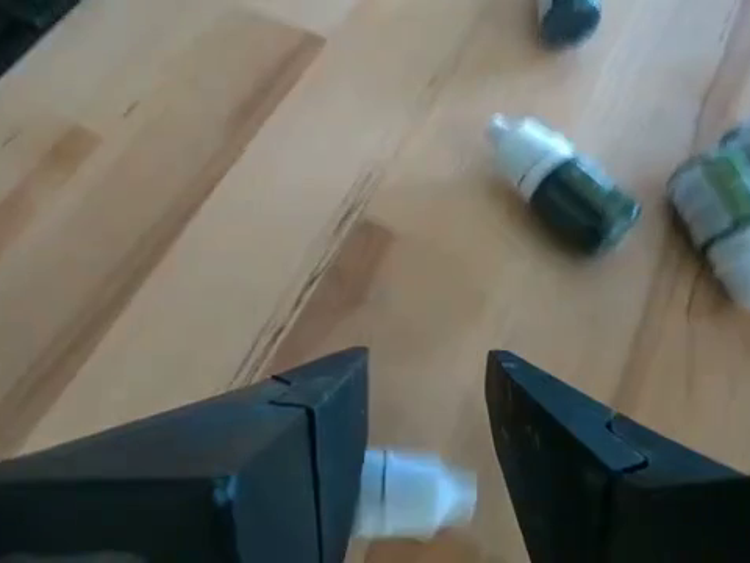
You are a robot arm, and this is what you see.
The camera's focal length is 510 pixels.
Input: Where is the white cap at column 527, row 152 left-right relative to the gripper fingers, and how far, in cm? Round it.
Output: 3 cm to the right
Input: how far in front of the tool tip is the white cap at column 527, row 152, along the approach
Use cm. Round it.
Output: 5 cm
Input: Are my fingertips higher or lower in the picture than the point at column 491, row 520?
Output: higher
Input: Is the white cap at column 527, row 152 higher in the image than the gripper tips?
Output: yes
